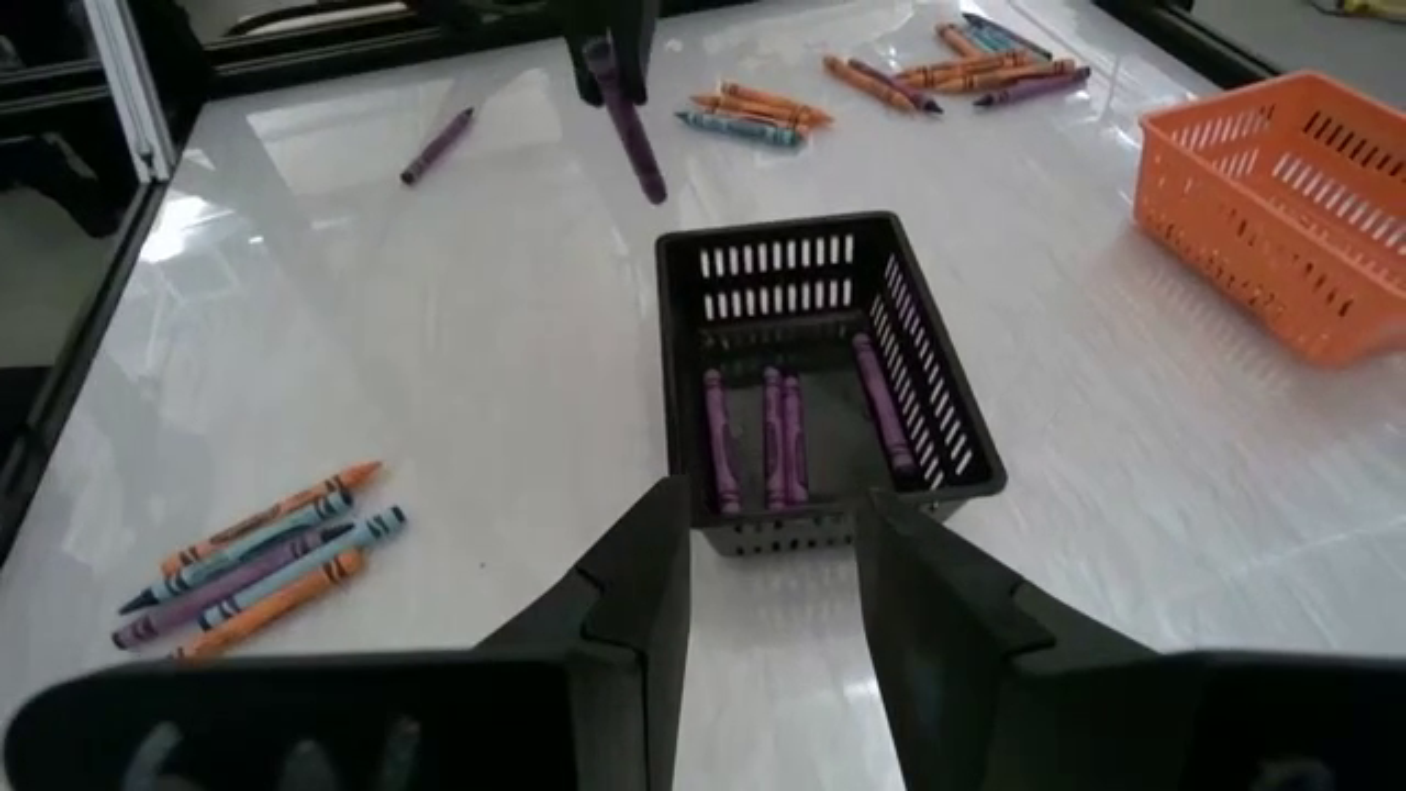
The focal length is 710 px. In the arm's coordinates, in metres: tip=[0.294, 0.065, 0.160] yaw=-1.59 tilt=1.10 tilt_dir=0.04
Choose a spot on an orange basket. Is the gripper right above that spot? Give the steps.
Orange basket: at (1270, 174)
Where the gripper would land: (797, 786)
Offset right in the image ≈ 0.289 m
Offset up in the image ≈ 0.298 m
Image right, in the arm's axes = (cos(yaw), sin(yaw)) = (cos(-1.59), sin(-1.59)) = (-0.019, -1.000)
Image up, in the arm's axes = (-sin(yaw), cos(yaw)) = (1.000, -0.019)
Move = offset right × image right + offset up × image up = 0.289 × (-0.019, -1.000) + 0.298 × (1.000, -0.019) = (0.293, -0.295) m
Goal = tip + move = (0.294, 0.065) + (0.293, -0.295) = (0.587, -0.230) m
Distance to move = √(0.293² + (-0.295)²) = 0.416 m
Lined up (within 0.02 m)? 0.416 ≥ 0.02, so no
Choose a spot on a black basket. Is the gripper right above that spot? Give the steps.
Black basket: at (778, 286)
Where the gripper would land: (797, 786)
Offset right in the image ≈ 0.009 m (measured parallel to the ground, though from here the point appears left of the landing spot)
Offset up in the image ≈ 0.214 m
Image right, in the arm's axes = (cos(yaw), sin(yaw)) = (cos(-1.59), sin(-1.59)) = (-0.019, -1.000)
Image up, in the arm's axes = (-sin(yaw), cos(yaw)) = (1.000, -0.019)
Move = offset right × image right + offset up × image up = 0.009 × (-0.019, -1.000) + 0.214 × (1.000, -0.019) = (0.214, -0.013) m
Goal = tip + move = (0.294, 0.065) + (0.214, -0.013) = (0.508, 0.052) m
Distance to move = √(0.214² + (-0.013)²) = 0.214 m
Lined up (within 0.02 m)? 0.214 ≥ 0.02, so no
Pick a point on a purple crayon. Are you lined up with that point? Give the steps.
Purple crayon: at (882, 398)
Where the gripper would land: (797, 786)
Offset right in the image ≈ 0.049 m
Offset up in the image ≈ 0.151 m
Image right, in the arm's axes = (cos(yaw), sin(yaw)) = (cos(-1.59), sin(-1.59)) = (-0.019, -1.000)
Image up, in the arm's axes = (-sin(yaw), cos(yaw)) = (1.000, -0.019)
Move = offset right × image right + offset up × image up = 0.049 × (-0.019, -1.000) + 0.151 × (1.000, -0.019) = (0.150, -0.052) m
Goal = tip + move = (0.294, 0.065) + (0.150, -0.052) = (0.444, 0.013) m
Distance to move = √(0.150² + (-0.052)²) = 0.159 m
Lined up (within 0.02 m)? 0.159 ≥ 0.02, so no
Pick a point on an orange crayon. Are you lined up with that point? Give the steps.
Orange crayon: at (354, 475)
Where the gripper would land: (797, 786)
Offset right in the image ≈ -0.187 m
Offset up in the image ≈ 0.125 m
Image right, in the arm's axes = (cos(yaw), sin(yaw)) = (cos(-1.59), sin(-1.59)) = (-0.019, -1.000)
Image up, in the arm's axes = (-sin(yaw), cos(yaw)) = (1.000, -0.019)
Move = offset right × image right + offset up × image up = -0.187 × (-0.019, -1.000) + 0.125 × (1.000, -0.019) = (0.129, 0.185) m
Goal = tip + move = (0.294, 0.065) + (0.129, 0.185) = (0.423, 0.250) m
Distance to move = √(0.129² + 0.185²) = 0.226 m
Lined up (within 0.02 m)? 0.226 ≥ 0.02, so no
